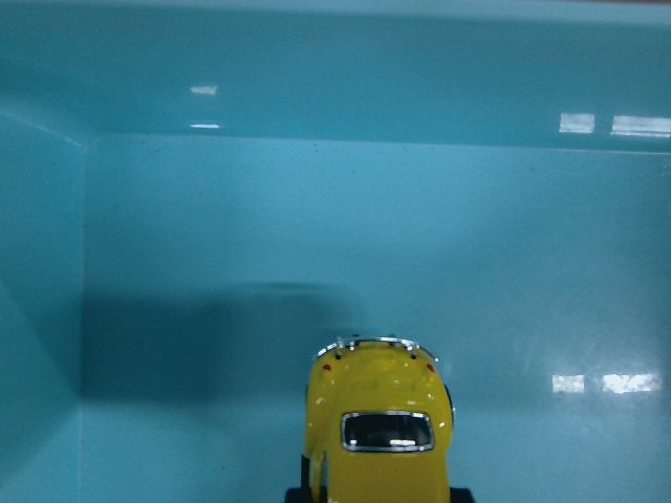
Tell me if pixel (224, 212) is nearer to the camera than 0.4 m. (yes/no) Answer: yes
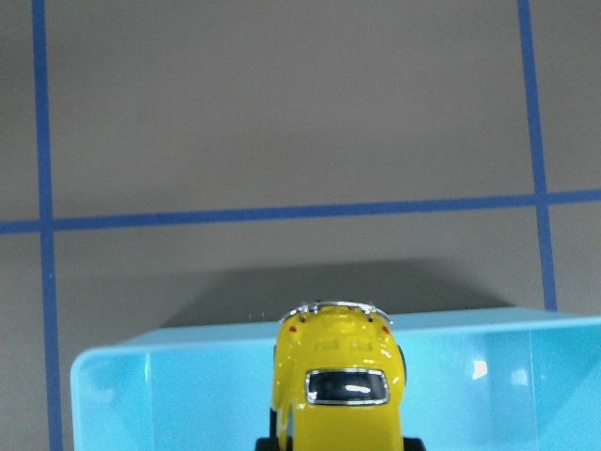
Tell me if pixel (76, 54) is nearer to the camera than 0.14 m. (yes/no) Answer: no
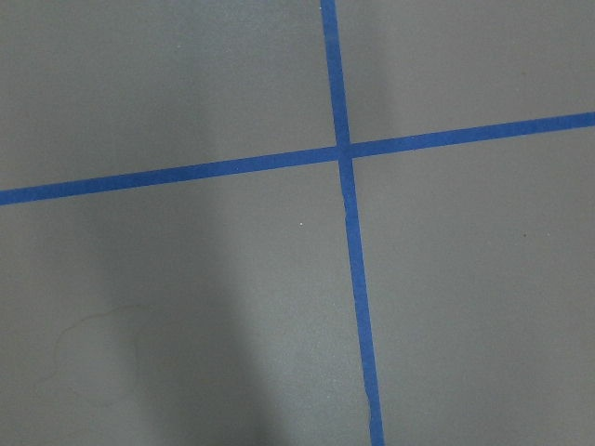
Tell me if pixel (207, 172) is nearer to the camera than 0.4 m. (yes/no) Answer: yes
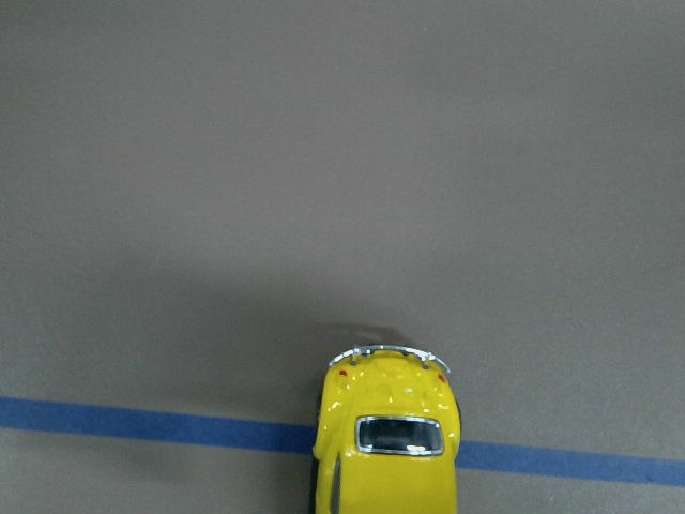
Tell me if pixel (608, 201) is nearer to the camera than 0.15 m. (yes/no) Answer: no
